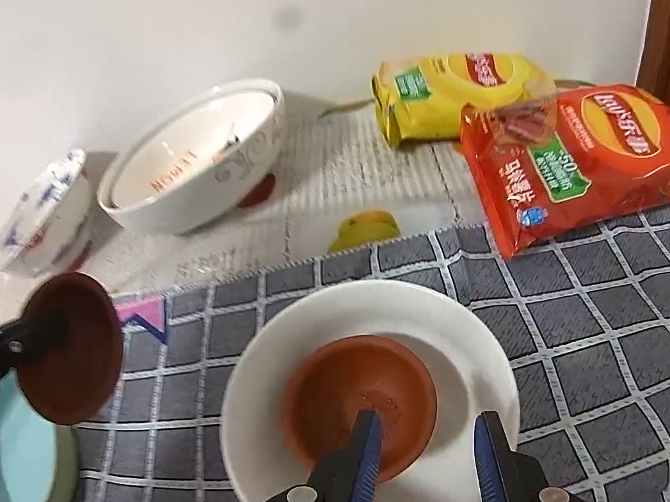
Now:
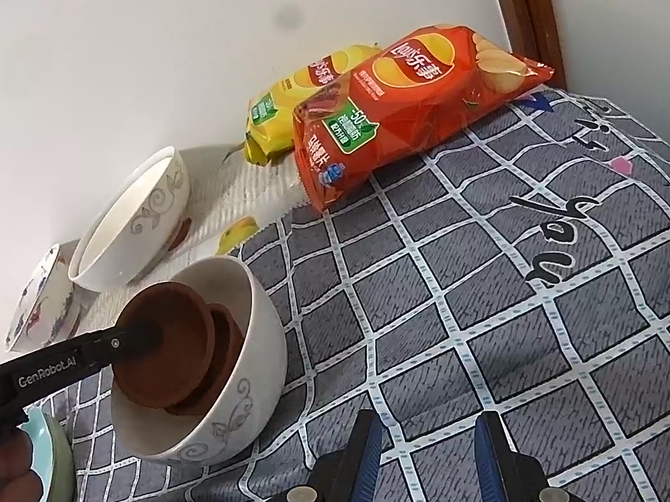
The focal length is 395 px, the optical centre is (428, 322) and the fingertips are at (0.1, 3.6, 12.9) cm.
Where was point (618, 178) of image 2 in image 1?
out of view
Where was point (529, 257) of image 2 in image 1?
out of view
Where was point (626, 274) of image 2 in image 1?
out of view
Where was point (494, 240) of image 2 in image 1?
out of view
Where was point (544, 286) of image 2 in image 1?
out of view
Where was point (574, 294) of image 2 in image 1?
out of view
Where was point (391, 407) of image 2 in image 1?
out of view
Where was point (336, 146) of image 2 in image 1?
[544, 187]
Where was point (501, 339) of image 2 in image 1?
out of view
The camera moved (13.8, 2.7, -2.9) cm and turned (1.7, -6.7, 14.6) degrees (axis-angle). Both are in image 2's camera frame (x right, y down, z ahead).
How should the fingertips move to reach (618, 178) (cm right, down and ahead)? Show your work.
In image 1: out of view, so can't triangulate
Depth by eye ≈ 19.1 cm
Right of the camera ≈ 10.6 cm
Down from the camera ≈ -8.0 cm
From the fingertips = (right, down, depth) - fingertips = (10.6, -8.0, 19.1) - (0.1, 3.6, 12.9) = (10.5, -11.6, 6.2) cm
If I closed now, would that point be between the fingertips? no
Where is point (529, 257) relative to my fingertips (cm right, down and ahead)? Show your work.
In image 1: out of view, so can't triangulate
Depth by eye ≈ 18.5 cm
Right of the camera ≈ 4.9 cm
Down from the camera ≈ -3.2 cm
From the fingertips = (right, down, depth) - fingertips = (4.9, -3.2, 18.5) - (0.1, 3.6, 12.9) = (4.8, -6.8, 5.6) cm
If I closed now, would that point be between the fingertips? no
